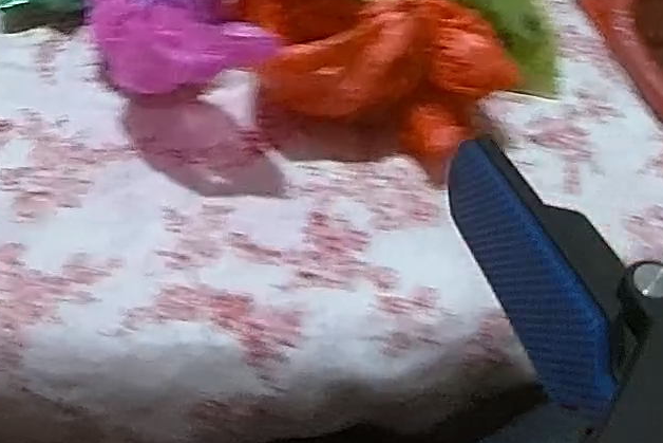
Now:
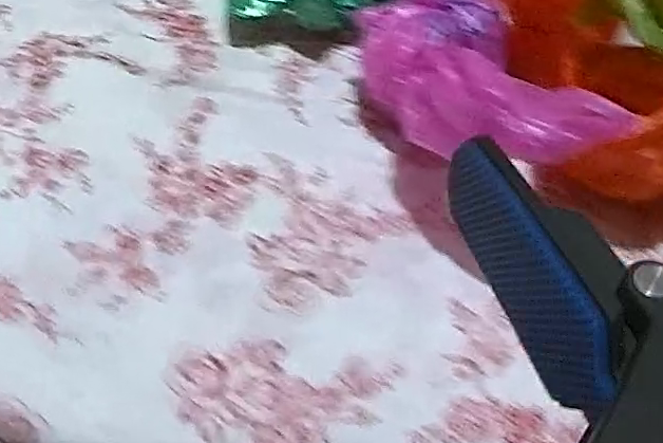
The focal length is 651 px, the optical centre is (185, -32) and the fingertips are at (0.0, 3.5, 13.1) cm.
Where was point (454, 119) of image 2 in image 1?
[138, 60]
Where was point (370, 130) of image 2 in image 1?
[107, 84]
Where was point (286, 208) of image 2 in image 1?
[31, 147]
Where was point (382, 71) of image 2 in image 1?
[100, 33]
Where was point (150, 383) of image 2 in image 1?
out of view
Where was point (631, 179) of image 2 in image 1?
[329, 97]
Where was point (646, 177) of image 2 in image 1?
[338, 93]
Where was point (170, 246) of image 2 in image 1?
out of view
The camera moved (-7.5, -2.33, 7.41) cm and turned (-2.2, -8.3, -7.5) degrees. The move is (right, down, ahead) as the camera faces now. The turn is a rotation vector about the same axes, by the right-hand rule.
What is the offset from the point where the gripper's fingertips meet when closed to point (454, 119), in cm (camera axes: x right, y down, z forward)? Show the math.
Same point in image 1: (138, 60)
Lens distortion: too large to triangulate
Depth ≈ 20.4 cm
Right of the camera ≈ 9.2 cm
Down from the camera ≈ 5.1 cm
From the fingertips = (right, down, depth) - fingertips = (9.2, 5.1, 20.4) - (0.0, 3.5, 13.1) = (9.2, 1.6, 7.3) cm
Would closing now pinch that exact spot? no
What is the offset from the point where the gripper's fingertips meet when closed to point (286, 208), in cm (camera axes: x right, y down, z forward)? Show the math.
Same point in image 1: (31, 147)
Lens distortion: too large to triangulate
Depth ≈ 22.5 cm
Right of the camera ≈ 3.7 cm
Down from the camera ≈ 8.8 cm
From the fingertips = (right, down, depth) - fingertips = (3.7, 8.8, 22.5) - (0.0, 3.5, 13.1) = (3.7, 5.3, 9.4) cm
Would closing now pinch that exact spot? no
